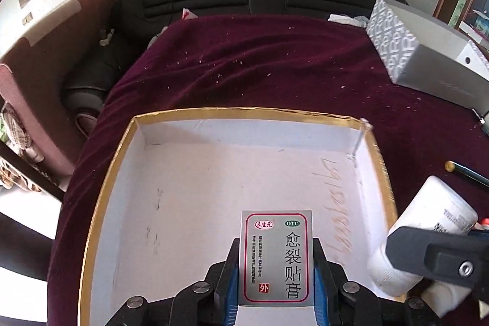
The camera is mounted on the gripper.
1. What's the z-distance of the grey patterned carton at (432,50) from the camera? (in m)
about 0.213 m
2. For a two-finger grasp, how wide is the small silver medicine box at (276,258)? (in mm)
about 32 mm
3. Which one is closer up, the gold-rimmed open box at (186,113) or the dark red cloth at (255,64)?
the gold-rimmed open box
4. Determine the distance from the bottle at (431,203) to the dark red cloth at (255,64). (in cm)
about 28.9 cm
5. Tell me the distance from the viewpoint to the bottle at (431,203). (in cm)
about 7.0 cm
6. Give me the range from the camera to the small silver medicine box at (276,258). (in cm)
about 9.3 cm
